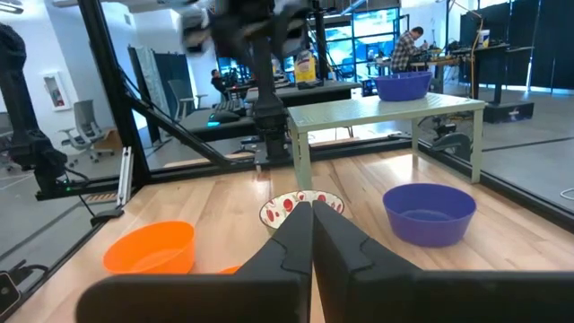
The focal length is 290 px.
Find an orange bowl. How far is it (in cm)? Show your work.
Location: (154, 250)
Opposite edges: (110, 247), (194, 247)
Size in pixels = 194 - 110 = 84 px
Physical size ≈ 12.0 cm
Distance = focal length * physical size / size in pixels = 290 * 12.0 / 84 = 41.4 cm
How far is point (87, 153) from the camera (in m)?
3.749
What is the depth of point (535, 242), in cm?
36.6
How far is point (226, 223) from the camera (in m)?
0.514
